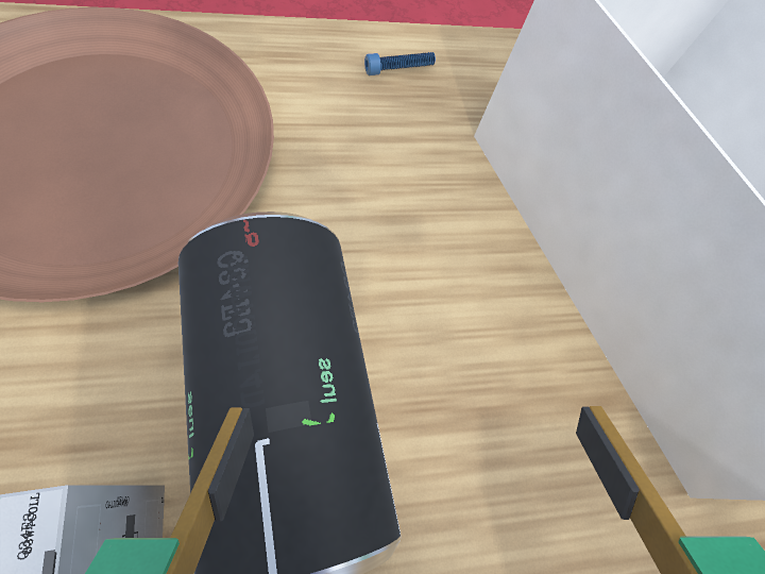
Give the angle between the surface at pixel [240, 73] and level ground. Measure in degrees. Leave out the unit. 33
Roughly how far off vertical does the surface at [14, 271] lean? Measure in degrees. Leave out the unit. 65
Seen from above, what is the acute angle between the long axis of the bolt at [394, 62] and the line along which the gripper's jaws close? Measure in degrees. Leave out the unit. 16
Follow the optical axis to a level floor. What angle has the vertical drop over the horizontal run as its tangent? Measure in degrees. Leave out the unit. 65
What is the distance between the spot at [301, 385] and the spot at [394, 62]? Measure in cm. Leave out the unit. 22.8
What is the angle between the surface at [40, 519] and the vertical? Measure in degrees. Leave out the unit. 90
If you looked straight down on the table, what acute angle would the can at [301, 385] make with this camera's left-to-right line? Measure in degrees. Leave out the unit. 77
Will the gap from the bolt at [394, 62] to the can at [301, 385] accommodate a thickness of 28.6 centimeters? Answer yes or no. no
